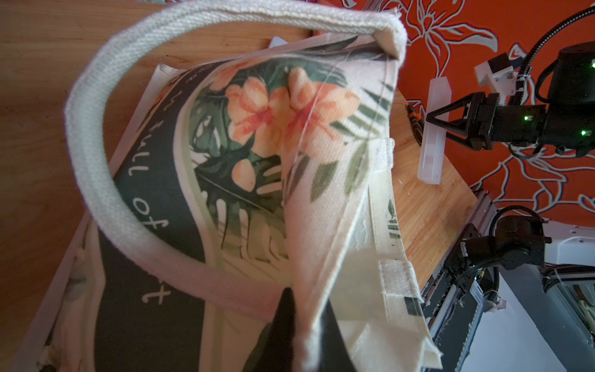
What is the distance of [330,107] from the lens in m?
0.09

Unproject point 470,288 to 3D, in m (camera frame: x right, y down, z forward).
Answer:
(0.381, 0.228, 0.467)

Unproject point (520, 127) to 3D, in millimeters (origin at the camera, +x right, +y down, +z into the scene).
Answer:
(355, -78, 336)

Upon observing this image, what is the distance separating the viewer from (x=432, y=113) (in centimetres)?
42.9

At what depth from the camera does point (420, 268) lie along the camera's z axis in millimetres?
427

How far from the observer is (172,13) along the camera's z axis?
105 millimetres

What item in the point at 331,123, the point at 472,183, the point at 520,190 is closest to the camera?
the point at 331,123

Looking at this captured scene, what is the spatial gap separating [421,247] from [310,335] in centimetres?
47.5

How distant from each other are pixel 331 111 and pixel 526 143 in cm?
43.7

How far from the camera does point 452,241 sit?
1.675ft

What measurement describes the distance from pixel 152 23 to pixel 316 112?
9.8 centimetres

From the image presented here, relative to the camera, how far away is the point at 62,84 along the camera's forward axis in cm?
27.8

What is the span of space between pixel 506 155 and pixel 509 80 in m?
0.38

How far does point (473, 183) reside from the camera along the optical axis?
2.356 feet

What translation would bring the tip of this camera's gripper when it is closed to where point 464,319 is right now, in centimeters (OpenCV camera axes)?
(33.3, 21.5, 32.8)

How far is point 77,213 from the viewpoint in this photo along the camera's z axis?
0.764 ft

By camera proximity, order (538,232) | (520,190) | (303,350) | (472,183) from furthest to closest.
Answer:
(472,183) > (520,190) > (538,232) > (303,350)

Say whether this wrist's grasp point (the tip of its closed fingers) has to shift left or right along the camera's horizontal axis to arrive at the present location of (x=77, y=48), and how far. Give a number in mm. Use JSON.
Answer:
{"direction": "left", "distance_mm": 330}

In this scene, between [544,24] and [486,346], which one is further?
[544,24]

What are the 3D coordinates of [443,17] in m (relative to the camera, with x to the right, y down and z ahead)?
(0.434, -0.462, 0.633)

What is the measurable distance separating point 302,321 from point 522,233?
56.2cm

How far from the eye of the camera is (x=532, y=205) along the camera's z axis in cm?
62.5

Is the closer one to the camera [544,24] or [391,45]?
[391,45]

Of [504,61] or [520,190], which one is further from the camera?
[520,190]

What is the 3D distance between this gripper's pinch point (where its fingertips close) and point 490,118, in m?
0.43

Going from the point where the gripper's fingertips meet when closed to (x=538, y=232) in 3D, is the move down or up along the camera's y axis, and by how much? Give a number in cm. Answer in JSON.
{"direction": "down", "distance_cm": 4.7}

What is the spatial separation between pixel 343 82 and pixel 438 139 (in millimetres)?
428
